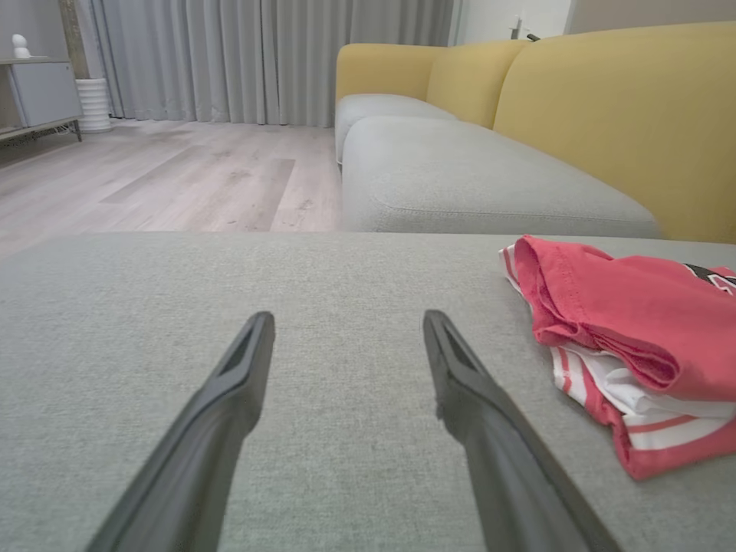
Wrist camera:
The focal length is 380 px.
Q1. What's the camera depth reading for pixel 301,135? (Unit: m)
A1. 3.08 m

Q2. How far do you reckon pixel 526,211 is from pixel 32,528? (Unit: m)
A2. 0.69 m

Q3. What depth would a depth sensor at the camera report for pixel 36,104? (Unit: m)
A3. 1.97 m

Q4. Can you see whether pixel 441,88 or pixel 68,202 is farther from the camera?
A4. pixel 441,88

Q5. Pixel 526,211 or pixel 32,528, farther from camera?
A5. pixel 526,211

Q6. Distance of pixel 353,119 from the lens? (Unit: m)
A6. 1.70 m

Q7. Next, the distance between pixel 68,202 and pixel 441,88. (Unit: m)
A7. 2.01 m

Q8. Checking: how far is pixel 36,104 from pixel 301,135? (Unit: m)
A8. 1.74 m

